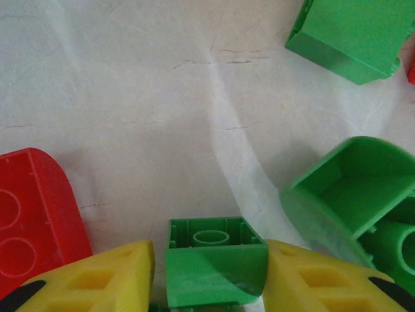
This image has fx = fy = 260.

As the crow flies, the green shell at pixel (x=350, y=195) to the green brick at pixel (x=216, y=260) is 0.054 m.
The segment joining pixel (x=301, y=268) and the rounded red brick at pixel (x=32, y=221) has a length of 0.082 m.
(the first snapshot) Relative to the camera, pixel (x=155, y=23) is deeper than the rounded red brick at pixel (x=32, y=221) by 0.022 m.
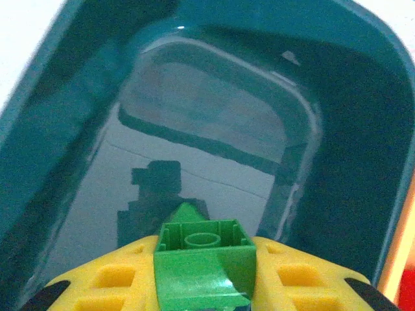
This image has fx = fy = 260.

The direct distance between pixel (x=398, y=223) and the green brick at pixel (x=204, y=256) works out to 0.094 m.
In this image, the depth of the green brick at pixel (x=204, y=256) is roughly 0.072 m.
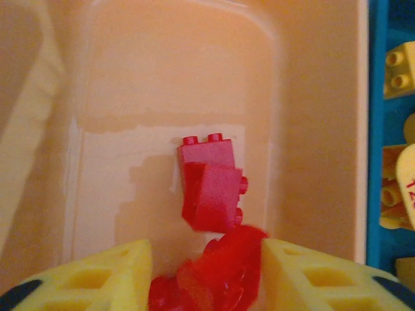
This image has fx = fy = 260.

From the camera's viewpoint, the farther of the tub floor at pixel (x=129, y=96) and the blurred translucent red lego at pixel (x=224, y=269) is the tub floor.
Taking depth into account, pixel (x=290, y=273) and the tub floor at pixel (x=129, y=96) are 0.134 m apart.
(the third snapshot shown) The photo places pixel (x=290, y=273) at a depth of 0.066 m.
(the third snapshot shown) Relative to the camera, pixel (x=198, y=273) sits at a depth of 0.098 m.
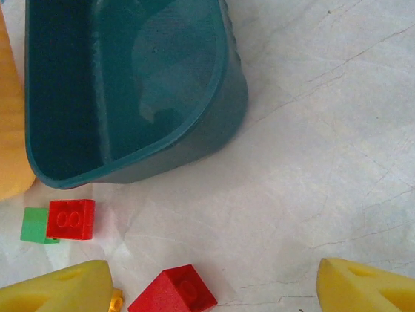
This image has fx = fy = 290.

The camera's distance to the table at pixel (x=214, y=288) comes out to 0.188 m.
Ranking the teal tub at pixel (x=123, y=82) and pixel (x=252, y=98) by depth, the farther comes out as the teal tub at pixel (x=123, y=82).
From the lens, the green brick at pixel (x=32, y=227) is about 0.269 m away.
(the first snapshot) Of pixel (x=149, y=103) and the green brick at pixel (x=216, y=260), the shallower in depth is the green brick at pixel (x=216, y=260).
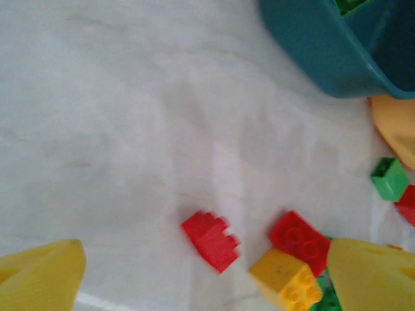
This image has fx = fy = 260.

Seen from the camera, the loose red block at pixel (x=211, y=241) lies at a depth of 0.161 m.
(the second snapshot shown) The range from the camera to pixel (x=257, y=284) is 0.068 m.
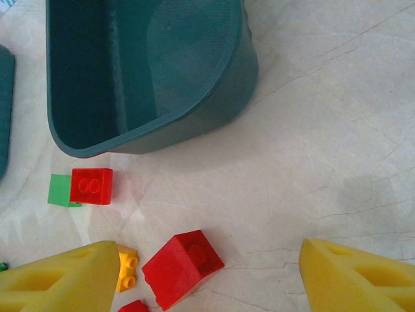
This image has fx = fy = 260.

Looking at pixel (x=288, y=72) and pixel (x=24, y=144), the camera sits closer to pixel (x=288, y=72).
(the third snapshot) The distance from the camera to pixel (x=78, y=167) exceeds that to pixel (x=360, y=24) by 0.023 m.
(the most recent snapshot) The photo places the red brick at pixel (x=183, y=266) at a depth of 0.157 m.
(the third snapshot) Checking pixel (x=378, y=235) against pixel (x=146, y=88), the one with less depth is pixel (x=378, y=235).
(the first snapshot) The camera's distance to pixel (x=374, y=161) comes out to 0.085 m.
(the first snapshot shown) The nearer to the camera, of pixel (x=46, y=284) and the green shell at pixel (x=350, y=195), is pixel (x=46, y=284).
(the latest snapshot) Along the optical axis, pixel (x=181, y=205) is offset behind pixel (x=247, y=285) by 0.034 m.
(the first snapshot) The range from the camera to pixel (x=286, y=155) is 0.109 m.
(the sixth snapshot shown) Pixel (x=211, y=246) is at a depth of 0.180 m.
